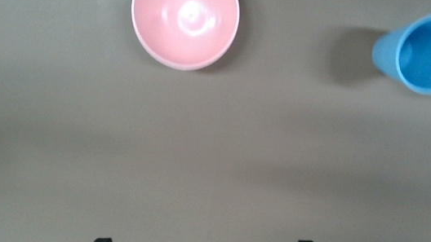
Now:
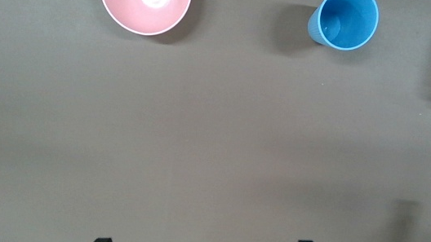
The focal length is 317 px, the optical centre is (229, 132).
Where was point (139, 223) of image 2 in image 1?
out of view
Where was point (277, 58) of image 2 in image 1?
[334, 89]
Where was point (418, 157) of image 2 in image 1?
out of view
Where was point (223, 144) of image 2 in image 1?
[267, 184]
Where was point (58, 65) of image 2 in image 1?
[85, 96]
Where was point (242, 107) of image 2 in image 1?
[291, 145]
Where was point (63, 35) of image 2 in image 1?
[90, 63]
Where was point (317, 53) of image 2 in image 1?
[382, 84]
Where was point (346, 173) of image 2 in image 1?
[408, 219]
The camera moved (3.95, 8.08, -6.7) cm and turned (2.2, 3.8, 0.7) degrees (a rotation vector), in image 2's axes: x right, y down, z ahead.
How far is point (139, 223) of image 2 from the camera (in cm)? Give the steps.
Match in image 1: out of view, so can't triangulate
Depth by eye: about 60.6 cm
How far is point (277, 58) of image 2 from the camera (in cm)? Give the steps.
Match in image 1: (334, 89)
Lens distortion: small
With the camera's turn undone = (334, 89) rotated by (-2.2, -3.8, -0.7) degrees = (310, 101)
Shift in y = 101 - 58 = 43 px
Pixels from centre = 101 - 132 = -31 px
Depth = (focal length * move down - pixels from centre * move ahead) / shift = (317 * 8.08 - (-31) * (-6.7)) / 43 = (2561.36 - 207.7) / 43 = 2353.66 / 43 = 54.7 cm
